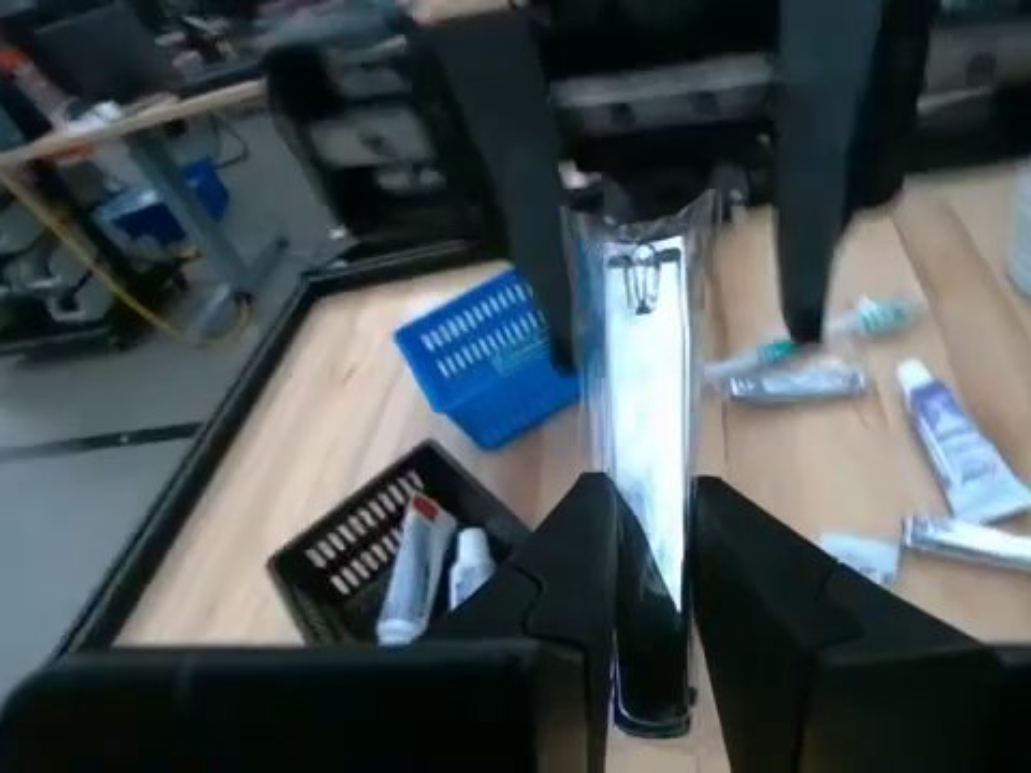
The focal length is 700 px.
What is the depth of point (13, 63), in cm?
214.4
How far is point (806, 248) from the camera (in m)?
0.116
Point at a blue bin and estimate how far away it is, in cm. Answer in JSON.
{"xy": [477, 351], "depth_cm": 52.7}
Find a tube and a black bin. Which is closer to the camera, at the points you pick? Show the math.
Tube: at (986, 492), depth ≈ 33.3 cm
Black bin: at (329, 570), depth ≈ 38.8 cm
Compare the depths: 33.3 < 38.8
Closer to the camera: tube
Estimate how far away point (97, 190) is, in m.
2.797
